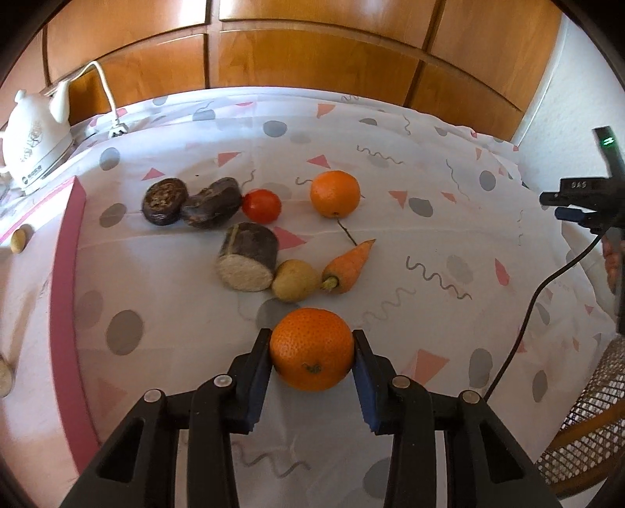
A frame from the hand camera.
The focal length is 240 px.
Query: How far is the red tomato at pixel (261,205) from me, looking through this camera in millimetres? Just the number.
Result: 168
Query: Depth reading at the carrot at pixel (347,266) in millimetres? Just the number.
Result: 151
Query: Work out how much farther the patterned tablecloth at pixel (429,234) lies from the camera than the orange at pixel (311,349) does. Give it in millimetres. Just the number.
Result: 116
Query: Let me check the distance from the red tomato at pixel (261,205) to the orange at pixel (311,349). Give it in millimetres. Just the number.
Result: 115
Query: Which one's nearer, the pale potato at pixel (295,281) or pixel (393,245)?
Result: pale potato at pixel (295,281)
Query: What's the distance to pixel (331,217) from the camera position in millimetres? Just the number.
Result: 193
Query: I'm trying to figure out if pixel (161,137) or pixel (156,360) is closer to the camera. Which?
Result: pixel (156,360)
Query: If I drew a straight line from the pale potato at pixel (295,281) to the patterned tablecloth at pixel (429,234), how long would it be in millimetres? Just the number.
Result: 149
